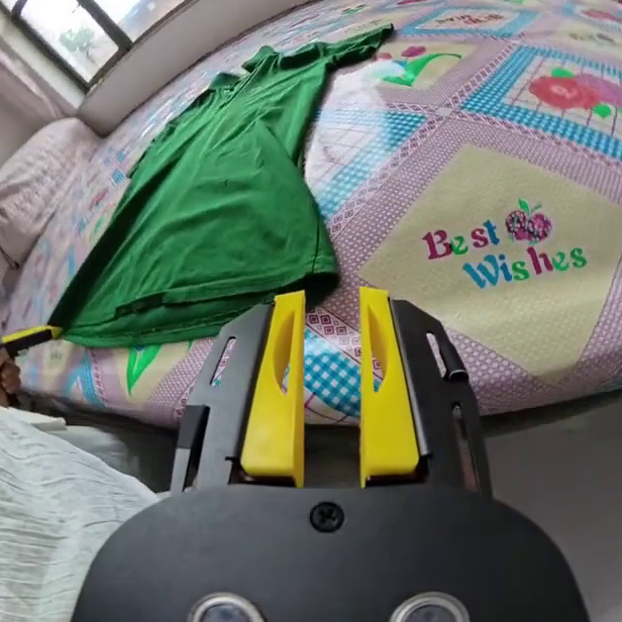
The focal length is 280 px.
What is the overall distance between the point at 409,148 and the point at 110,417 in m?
0.510

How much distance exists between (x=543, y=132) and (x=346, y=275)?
0.799 ft

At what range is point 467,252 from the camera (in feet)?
0.628

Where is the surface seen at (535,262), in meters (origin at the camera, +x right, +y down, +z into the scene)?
(0.164, -0.035, 0.165)

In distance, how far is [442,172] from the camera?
0.710 ft

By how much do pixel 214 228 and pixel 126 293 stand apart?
0.598 feet

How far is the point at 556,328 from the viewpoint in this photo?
0.143 m

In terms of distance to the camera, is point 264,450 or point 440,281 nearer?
point 264,450

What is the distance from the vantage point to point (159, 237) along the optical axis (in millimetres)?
387

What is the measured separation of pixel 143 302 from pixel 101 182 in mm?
971

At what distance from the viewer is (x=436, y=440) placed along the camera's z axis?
62 millimetres

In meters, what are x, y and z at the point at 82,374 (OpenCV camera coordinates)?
(-0.376, 0.106, 0.377)

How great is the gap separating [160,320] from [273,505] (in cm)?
31.8

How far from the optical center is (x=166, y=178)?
0.487 metres

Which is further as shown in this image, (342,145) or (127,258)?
(127,258)

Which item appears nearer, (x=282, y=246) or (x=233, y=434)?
(x=233, y=434)

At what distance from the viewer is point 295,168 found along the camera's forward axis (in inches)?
11.78

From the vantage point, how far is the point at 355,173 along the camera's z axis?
0.260m

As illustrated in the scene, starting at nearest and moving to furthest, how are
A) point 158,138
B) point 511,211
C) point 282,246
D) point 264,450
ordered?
point 264,450, point 511,211, point 282,246, point 158,138

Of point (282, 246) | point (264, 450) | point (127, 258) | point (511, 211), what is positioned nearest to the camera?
point (264, 450)

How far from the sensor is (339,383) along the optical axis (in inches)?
7.76

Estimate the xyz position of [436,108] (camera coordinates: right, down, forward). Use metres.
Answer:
(0.138, -0.226, 0.248)

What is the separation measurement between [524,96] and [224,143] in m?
0.450
